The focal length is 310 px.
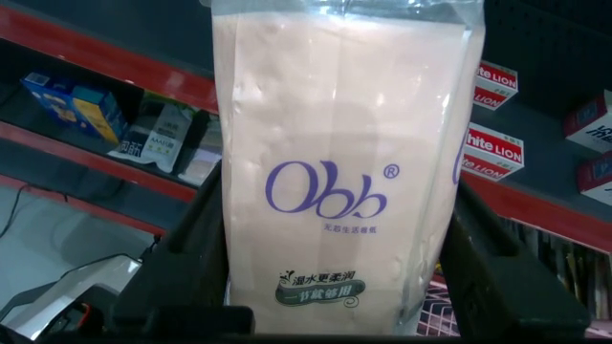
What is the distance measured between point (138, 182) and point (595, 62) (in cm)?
93.8

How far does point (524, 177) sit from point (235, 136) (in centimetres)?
43.6

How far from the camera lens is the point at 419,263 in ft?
0.295

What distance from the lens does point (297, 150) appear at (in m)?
0.075

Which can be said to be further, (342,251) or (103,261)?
(103,261)

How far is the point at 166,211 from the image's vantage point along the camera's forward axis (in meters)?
1.099

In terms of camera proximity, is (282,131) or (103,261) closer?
(282,131)

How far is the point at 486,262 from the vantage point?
0.076 metres

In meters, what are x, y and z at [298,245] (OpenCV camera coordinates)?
(-0.001, 0.019, 0.085)

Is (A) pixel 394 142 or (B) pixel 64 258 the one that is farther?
(B) pixel 64 258

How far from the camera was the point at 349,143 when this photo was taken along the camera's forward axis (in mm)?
74

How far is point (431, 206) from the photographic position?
0.275ft

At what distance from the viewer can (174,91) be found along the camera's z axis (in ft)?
1.278

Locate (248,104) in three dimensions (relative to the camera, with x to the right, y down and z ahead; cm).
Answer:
(-1.3, -1.6, 7.3)

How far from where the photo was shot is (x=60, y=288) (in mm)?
865

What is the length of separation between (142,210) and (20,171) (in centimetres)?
42.8

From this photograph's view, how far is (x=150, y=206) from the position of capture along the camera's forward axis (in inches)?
43.25

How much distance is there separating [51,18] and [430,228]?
19.01 inches

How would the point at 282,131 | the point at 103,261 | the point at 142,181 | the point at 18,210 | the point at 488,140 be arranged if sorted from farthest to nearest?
1. the point at 18,210
2. the point at 103,261
3. the point at 142,181
4. the point at 488,140
5. the point at 282,131

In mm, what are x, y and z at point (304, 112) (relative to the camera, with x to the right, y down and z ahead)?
(0, -14, 72)

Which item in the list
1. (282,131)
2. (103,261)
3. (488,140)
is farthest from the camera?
(103,261)

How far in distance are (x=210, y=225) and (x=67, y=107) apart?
77.4 cm

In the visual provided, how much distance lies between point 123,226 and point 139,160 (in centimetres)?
54.2
